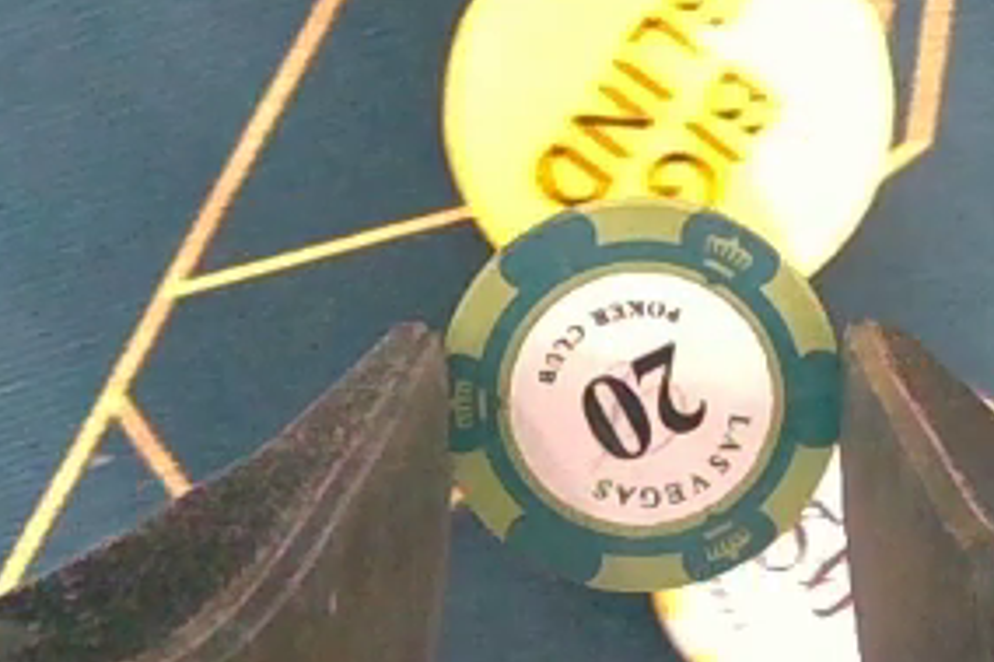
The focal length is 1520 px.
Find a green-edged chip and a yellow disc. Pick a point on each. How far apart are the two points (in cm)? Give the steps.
Green-edged chip: at (642, 334), depth ≈ 14.8 cm
Yellow disc: at (673, 71), depth ≈ 17.5 cm
Offset across the image ≈ 2.7 cm
Depth offset = 17.5 − 14.8 = 2.7 cm
Straight-line distance = √(offset across the image² + depth offset²) = √(2.7² + 2.7²) = 3.8 cm
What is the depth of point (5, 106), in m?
0.18
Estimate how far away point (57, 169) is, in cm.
17.8
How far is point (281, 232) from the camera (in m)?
0.18
